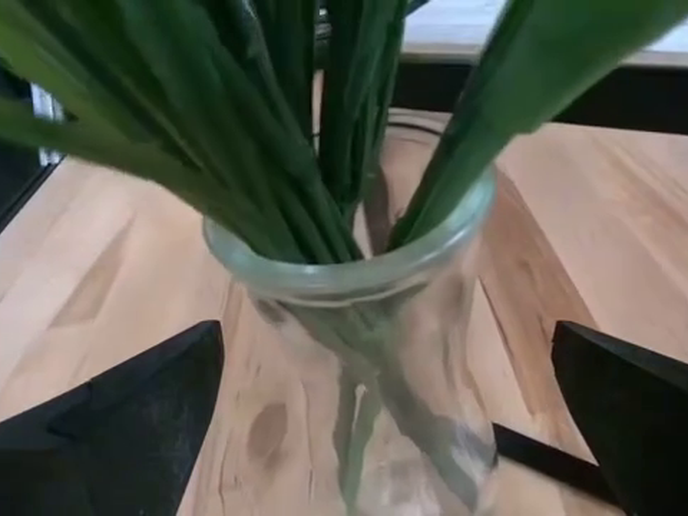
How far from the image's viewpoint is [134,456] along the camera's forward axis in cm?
7.0

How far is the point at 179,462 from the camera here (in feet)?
0.28

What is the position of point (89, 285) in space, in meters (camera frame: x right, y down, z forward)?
(-0.168, 0.018, 0.307)

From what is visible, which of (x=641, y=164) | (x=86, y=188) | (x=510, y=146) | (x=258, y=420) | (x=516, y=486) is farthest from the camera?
(x=86, y=188)

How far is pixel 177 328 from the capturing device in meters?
0.26

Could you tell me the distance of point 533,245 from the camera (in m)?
0.26

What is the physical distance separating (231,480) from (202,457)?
19 mm

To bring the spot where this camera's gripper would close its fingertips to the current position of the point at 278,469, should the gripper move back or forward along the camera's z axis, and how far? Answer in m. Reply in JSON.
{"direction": "forward", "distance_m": 0.079}

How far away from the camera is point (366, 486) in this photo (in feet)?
0.56

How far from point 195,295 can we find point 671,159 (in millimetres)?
313

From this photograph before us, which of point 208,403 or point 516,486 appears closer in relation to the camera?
point 208,403

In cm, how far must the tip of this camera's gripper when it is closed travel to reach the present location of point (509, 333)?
12.7

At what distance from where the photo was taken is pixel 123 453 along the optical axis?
6.8cm

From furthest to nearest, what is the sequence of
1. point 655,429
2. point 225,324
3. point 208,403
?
point 225,324 > point 208,403 > point 655,429

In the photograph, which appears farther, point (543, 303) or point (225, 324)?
point (225, 324)

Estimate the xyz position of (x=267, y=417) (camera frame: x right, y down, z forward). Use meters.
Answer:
(-0.034, 0.071, 0.207)

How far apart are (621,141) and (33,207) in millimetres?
479

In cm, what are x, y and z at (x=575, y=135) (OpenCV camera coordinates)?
(17.1, -9.0, 33.7)

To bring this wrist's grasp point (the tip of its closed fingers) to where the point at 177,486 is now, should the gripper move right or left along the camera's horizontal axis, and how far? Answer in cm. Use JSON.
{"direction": "left", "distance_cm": 4.3}

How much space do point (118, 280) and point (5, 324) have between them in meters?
0.07

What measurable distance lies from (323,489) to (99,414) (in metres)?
0.14

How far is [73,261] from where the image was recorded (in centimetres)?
33.3

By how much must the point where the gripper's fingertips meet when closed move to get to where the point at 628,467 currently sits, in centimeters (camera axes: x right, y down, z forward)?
(3.9, 1.9, -2.8)

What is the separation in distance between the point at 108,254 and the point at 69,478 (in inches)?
12.08

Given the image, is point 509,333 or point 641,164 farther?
point 641,164

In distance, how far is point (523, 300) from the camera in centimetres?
23.0

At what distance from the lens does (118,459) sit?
0.07 metres
